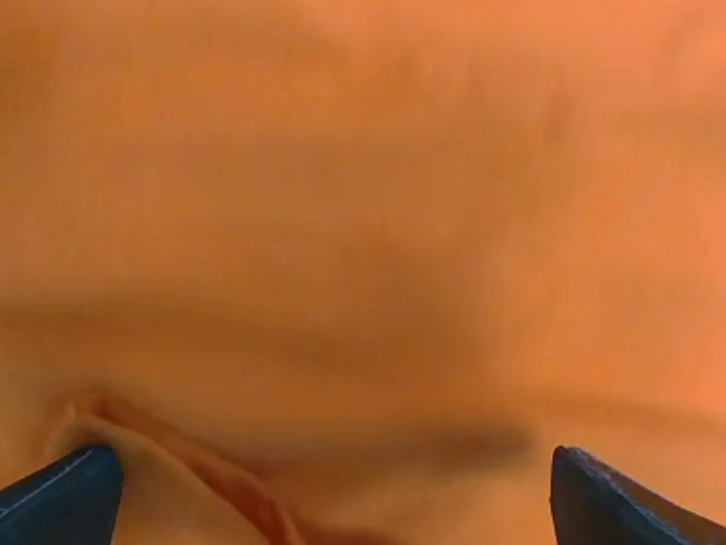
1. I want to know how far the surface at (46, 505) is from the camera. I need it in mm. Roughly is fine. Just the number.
112
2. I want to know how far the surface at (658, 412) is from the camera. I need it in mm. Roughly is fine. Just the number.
179
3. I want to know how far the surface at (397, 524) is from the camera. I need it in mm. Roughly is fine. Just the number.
171
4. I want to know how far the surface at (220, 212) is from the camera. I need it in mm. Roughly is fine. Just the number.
147
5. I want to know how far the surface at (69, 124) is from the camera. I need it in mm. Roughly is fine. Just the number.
137
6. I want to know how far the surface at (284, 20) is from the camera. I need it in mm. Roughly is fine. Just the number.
142
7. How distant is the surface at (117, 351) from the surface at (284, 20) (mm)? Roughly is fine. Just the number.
72
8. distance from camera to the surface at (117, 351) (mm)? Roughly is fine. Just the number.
148
